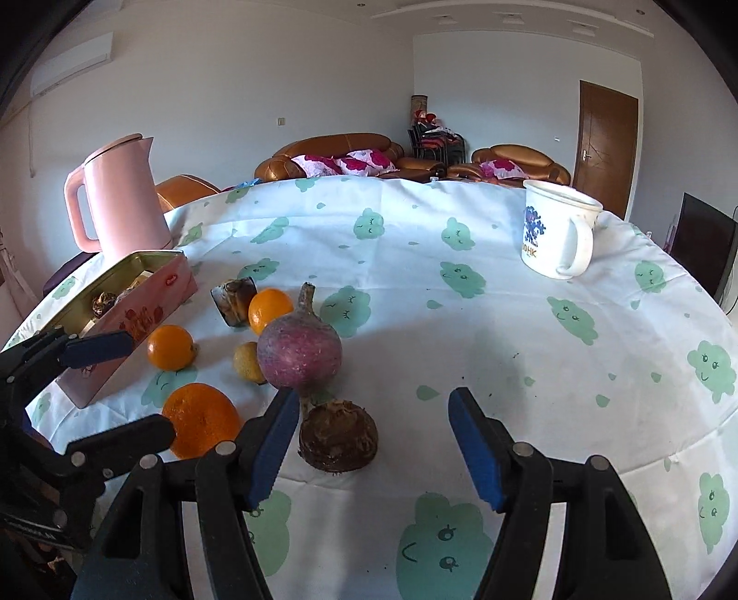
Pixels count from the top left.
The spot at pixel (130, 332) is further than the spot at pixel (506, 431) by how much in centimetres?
11
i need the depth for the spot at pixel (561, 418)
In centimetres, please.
14
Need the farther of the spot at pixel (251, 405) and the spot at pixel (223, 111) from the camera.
spot at pixel (223, 111)
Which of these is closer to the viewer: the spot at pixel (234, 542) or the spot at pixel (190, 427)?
spot at pixel (234, 542)
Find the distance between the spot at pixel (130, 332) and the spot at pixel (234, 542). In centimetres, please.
26
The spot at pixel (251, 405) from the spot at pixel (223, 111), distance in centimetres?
287
